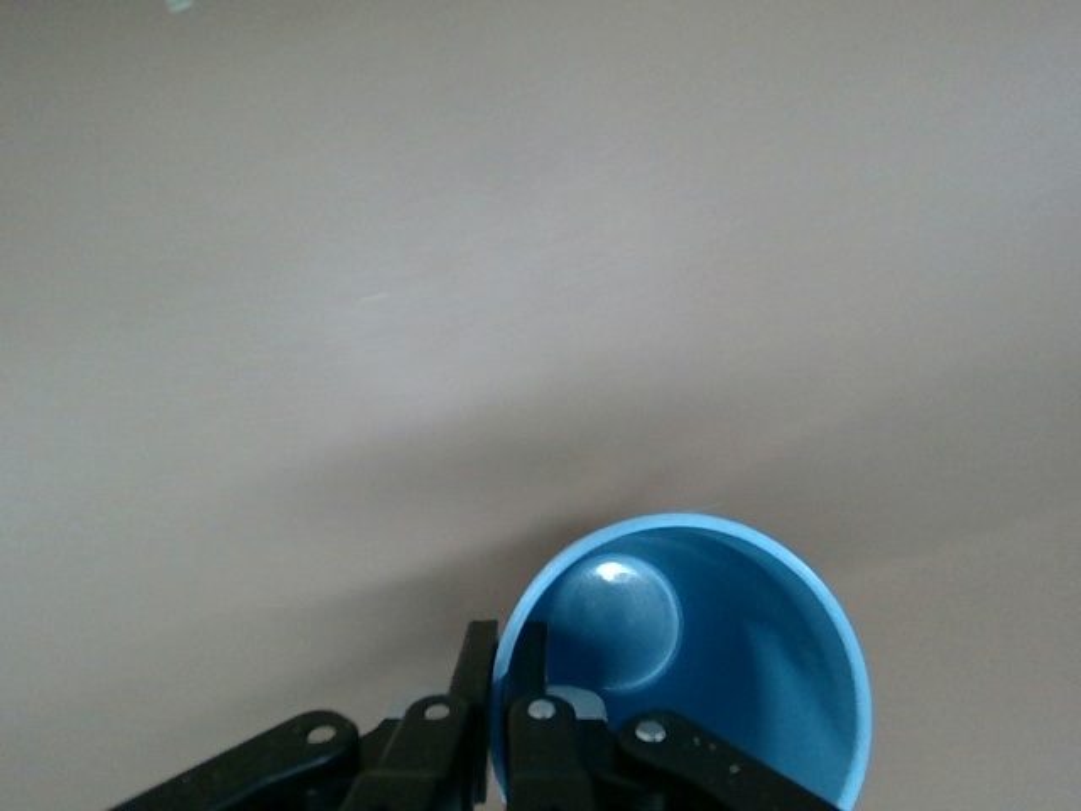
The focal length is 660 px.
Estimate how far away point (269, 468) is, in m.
0.286
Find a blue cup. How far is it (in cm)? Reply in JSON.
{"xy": [684, 615], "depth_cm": 21.4}
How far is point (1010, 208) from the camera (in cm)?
29.5
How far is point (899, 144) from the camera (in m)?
0.290
